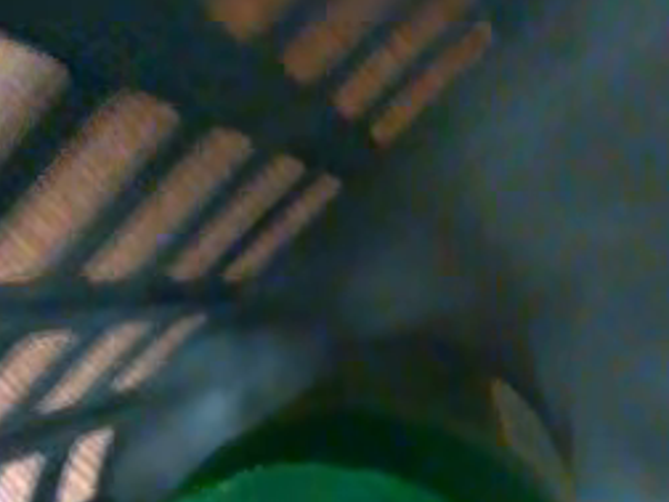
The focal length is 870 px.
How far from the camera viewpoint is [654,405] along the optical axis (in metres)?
0.167

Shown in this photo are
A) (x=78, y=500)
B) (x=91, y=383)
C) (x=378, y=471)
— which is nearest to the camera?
(x=378, y=471)

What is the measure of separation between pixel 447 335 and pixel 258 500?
8.5 centimetres

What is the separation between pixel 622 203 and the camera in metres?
0.167

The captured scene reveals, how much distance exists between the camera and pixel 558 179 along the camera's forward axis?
16.8 cm

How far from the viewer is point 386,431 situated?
104 mm

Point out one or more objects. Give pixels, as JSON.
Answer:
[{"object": "dark mesh basket", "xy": [9, 168]}]

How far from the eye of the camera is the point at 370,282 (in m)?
0.175

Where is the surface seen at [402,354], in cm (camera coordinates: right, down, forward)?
(1.4, 2.1, 17.4)

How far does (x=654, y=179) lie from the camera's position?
165mm

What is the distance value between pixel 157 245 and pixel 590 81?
0.300 feet

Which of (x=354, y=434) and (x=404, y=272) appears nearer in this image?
(x=354, y=434)

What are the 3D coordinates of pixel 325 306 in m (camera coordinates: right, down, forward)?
(-0.002, 0.012, 0.177)

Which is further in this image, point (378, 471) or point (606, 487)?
point (606, 487)

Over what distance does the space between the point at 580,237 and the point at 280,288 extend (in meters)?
0.060

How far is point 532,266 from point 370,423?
0.075 metres

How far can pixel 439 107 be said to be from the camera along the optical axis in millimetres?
171

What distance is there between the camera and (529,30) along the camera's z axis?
16.7cm
